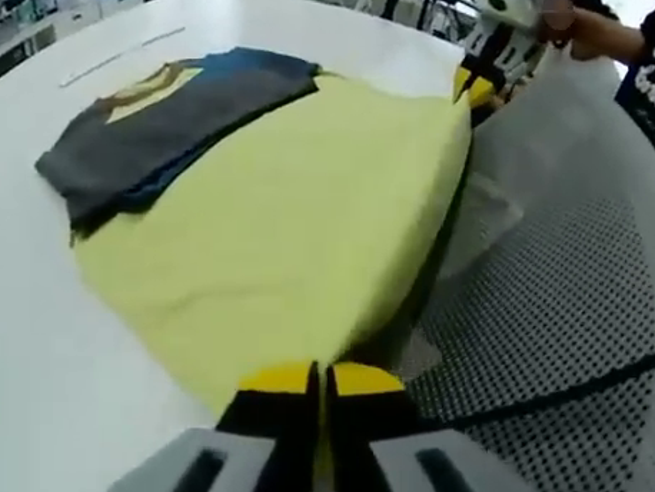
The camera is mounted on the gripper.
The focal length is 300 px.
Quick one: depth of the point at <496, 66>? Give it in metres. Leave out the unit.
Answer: 0.251
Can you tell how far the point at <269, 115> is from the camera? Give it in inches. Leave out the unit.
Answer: 10.3
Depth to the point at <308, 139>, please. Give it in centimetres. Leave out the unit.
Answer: 23.9
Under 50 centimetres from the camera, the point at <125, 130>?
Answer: yes
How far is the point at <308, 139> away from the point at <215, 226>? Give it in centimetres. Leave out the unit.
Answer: 11.1
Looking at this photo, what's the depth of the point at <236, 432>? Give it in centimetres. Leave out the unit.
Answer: 6.6
